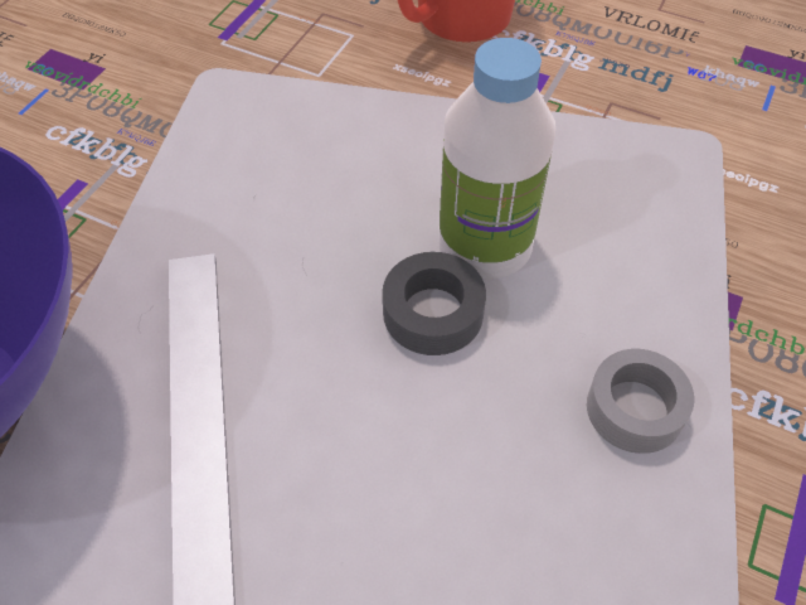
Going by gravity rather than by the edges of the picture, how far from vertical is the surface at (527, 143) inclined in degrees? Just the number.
29

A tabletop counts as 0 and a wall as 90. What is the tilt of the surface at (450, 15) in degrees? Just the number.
85

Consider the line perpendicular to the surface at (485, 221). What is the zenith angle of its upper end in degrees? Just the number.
90

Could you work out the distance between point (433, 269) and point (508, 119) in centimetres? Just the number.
9.8

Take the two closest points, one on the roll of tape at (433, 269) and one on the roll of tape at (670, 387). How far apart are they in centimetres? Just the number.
6.5

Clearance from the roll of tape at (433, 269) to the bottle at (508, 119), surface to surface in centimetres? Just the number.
0.4

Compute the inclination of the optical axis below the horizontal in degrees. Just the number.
55

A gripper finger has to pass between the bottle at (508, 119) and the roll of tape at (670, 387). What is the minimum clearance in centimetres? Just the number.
7.8

